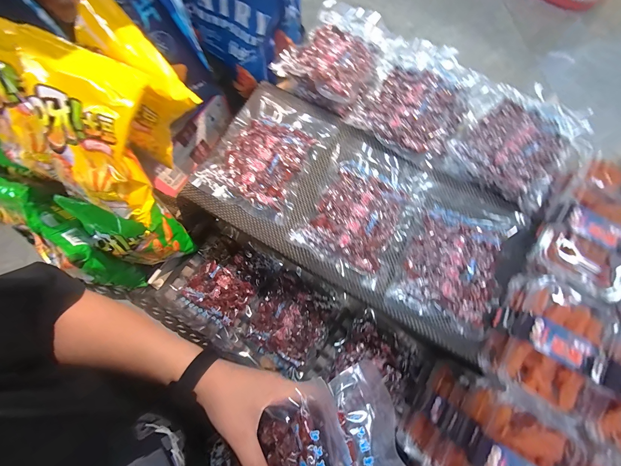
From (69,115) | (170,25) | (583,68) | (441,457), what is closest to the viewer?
(69,115)

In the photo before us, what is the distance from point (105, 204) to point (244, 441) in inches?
14.22

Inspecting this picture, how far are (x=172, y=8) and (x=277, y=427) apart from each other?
0.54 metres

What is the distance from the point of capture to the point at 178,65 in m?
0.42

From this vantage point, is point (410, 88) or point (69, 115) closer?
point (69, 115)

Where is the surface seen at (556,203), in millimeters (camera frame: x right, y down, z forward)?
(410, -50, 444)

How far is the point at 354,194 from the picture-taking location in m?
0.49

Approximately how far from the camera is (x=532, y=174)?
1.546ft

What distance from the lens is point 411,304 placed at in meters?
0.45

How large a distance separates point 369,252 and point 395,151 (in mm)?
210

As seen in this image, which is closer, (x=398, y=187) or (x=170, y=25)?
(x=170, y=25)

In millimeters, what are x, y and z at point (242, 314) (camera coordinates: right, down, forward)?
(-150, 179, 586)

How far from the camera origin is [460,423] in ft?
1.28

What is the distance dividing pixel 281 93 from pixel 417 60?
286 mm

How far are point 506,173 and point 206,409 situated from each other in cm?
58.7

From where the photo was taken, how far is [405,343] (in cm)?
57.4

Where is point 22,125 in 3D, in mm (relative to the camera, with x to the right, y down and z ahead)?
(-419, -157, 387)

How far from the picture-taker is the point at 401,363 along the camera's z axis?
0.56 meters

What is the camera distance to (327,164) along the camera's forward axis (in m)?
0.53

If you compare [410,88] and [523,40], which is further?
[523,40]

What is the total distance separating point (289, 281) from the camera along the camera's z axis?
59.6 cm

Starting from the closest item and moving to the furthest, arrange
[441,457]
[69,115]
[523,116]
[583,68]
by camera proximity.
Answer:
[69,115], [441,457], [523,116], [583,68]

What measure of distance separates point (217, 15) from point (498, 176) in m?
0.60
